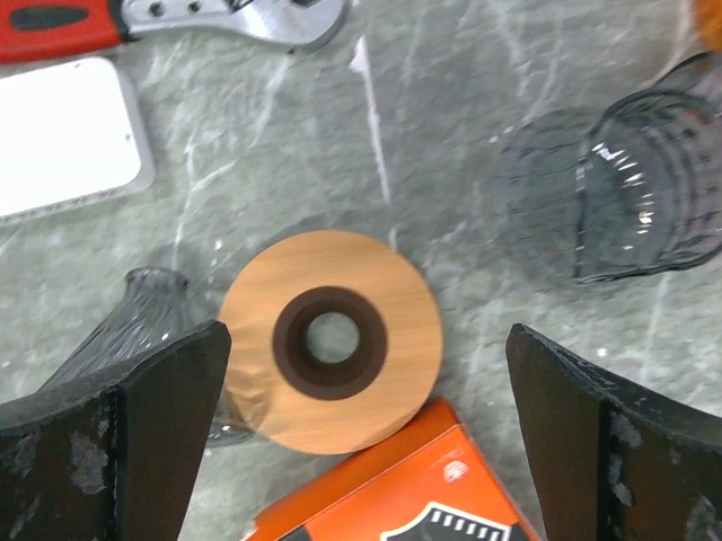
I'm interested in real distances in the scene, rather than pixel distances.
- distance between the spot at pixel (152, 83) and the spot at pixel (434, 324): 21.2 cm
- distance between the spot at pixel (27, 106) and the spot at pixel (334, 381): 21.7 cm
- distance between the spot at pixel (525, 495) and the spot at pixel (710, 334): 15.2 cm
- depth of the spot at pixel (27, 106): 26.3 cm
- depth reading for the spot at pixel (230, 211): 28.7 cm
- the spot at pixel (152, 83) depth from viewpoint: 28.7 cm
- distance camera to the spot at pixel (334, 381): 26.4 cm
